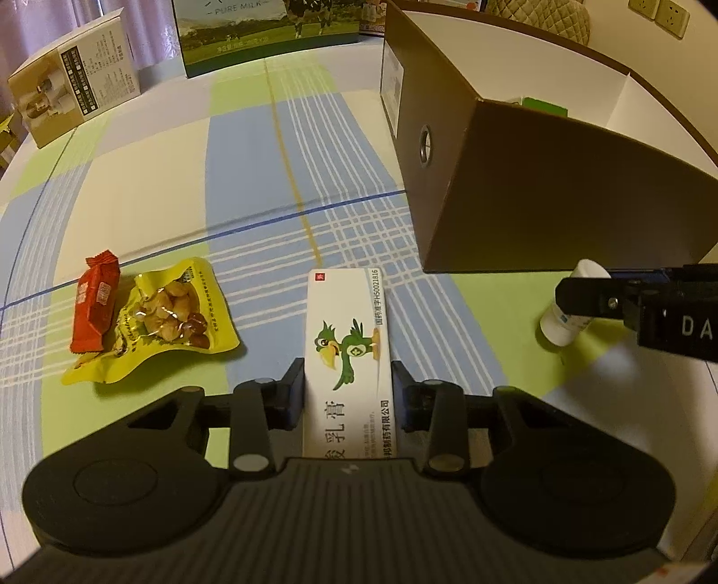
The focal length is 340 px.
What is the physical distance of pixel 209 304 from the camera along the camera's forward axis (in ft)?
0.597

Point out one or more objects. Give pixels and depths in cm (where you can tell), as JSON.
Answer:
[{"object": "checked tablecloth", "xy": [148, 179], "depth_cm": 25.1}, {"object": "red wrapped snack", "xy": [94, 305], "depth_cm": 16.0}, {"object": "beige box", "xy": [74, 90]}, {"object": "brown box", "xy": [561, 197], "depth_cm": 15.0}, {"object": "white ointment carton", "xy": [346, 355], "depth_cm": 14.6}]

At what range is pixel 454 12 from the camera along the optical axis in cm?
24.3

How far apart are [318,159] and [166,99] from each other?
0.259 metres

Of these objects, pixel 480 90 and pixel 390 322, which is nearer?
pixel 390 322

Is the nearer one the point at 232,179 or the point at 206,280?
the point at 206,280

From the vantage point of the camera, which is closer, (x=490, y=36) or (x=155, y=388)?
(x=155, y=388)

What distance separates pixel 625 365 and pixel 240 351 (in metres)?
0.258

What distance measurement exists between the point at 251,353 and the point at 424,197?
0.444 feet

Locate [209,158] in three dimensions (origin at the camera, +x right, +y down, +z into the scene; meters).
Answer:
(-0.126, -0.114, 0.265)

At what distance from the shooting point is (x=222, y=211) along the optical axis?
0.232 metres

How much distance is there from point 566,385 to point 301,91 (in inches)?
14.87

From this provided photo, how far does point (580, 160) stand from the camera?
0.126 meters

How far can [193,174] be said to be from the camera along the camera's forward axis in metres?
0.253

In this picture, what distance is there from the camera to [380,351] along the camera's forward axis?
0.146 metres

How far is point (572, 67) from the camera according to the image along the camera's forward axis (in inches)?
10.79

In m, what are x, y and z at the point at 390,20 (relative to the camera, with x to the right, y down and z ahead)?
(0.035, -0.237, 0.228)

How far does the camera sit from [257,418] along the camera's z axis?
7.8 centimetres
